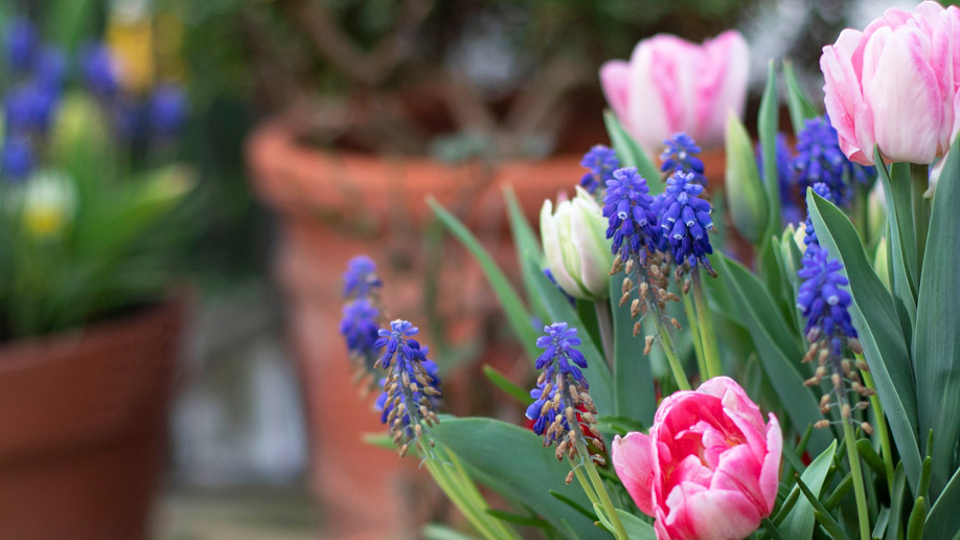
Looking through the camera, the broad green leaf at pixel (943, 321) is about 84.0 cm away.
